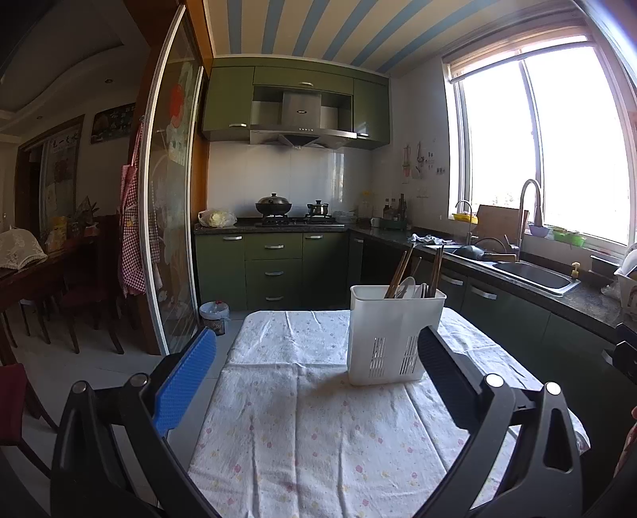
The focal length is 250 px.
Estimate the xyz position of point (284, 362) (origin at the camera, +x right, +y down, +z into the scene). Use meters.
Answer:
(-0.059, 0.187, 0.424)

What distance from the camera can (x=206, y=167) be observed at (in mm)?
2110

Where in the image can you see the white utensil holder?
(392, 339)

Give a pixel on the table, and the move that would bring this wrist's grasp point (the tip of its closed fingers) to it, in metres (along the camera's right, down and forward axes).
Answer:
(319,438), offset (0.003, 0.195, 0.126)

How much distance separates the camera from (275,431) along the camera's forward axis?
0.266 m

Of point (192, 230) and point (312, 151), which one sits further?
point (312, 151)

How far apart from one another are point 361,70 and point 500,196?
1775 millimetres

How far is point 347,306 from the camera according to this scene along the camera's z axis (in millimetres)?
2246

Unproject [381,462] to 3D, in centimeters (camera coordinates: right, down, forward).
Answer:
(7.9, 24.3, 21.4)

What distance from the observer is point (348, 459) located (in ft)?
0.732

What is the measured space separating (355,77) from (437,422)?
2601 mm

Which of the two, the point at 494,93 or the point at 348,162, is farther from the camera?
the point at 348,162

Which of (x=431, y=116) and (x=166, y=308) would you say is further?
(x=431, y=116)

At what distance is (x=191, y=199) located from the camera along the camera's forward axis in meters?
1.712

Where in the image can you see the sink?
(536, 275)

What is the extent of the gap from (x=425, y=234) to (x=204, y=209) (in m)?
1.964

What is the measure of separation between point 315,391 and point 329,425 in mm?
74

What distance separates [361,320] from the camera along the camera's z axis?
1.104ft

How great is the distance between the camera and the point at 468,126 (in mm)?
1396

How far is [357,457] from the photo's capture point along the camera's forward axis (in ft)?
0.740
